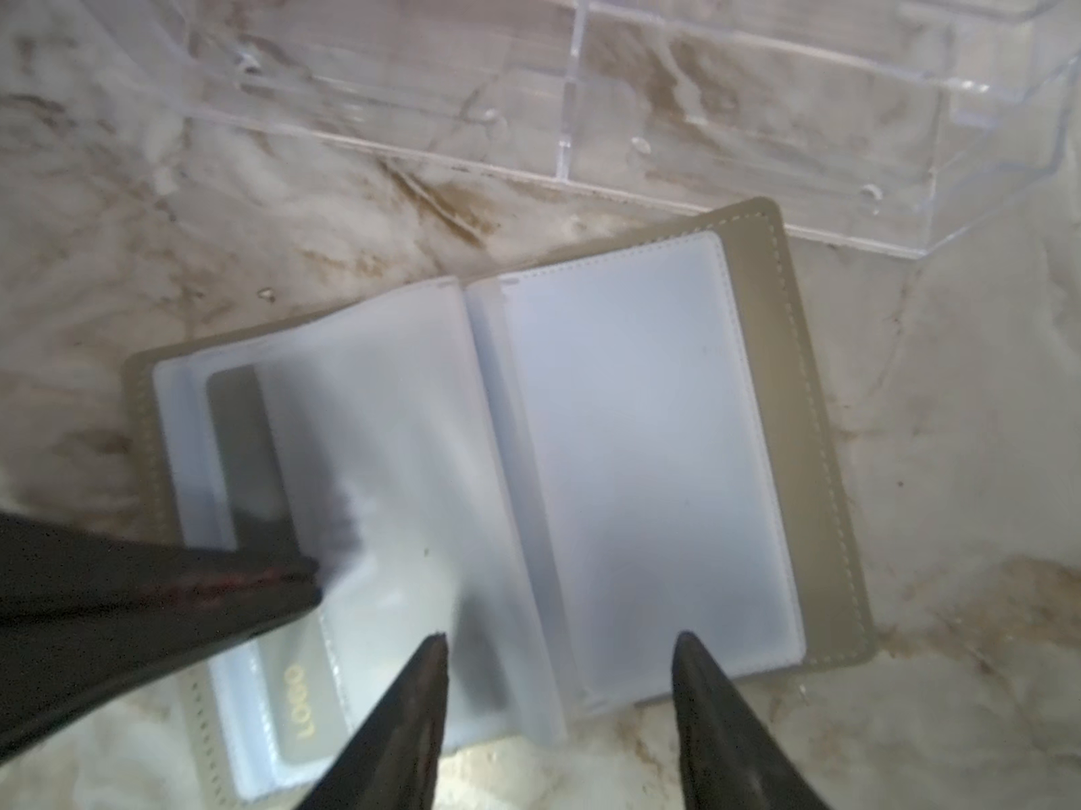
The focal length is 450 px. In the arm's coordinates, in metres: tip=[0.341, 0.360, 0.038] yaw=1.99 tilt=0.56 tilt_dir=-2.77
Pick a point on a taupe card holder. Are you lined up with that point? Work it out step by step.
Taupe card holder: at (806, 434)
Spot straight below the gripper: (562, 636)
Gap right in the image: about 0.062 m
Gap up in the image: about 0.046 m
Image right, in the arm's axes = (cos(yaw), sin(yaw)) = (cos(1.99), sin(1.99)) = (-0.407, 0.913)
Image up, in the arm's axes = (-sin(yaw), cos(yaw)) = (-0.913, -0.407)
Move = gap right * image right + gap up * image up = 0.062 * (-0.407, 0.913) + 0.046 * (-0.913, -0.407) = (-0.067, 0.038) m
Target = tip + move = (0.341, 0.360) + (-0.067, 0.038) = (0.274, 0.398) m
Distance to move = sqrt((-0.067)^2 + 0.038^2) = 0.077 m
Lined up (within 0.02 m)? 0.077 >= 0.02, so no
